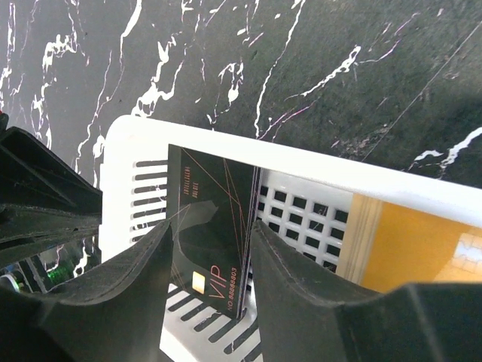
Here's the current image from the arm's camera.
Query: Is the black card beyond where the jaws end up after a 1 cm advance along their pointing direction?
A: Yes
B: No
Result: A
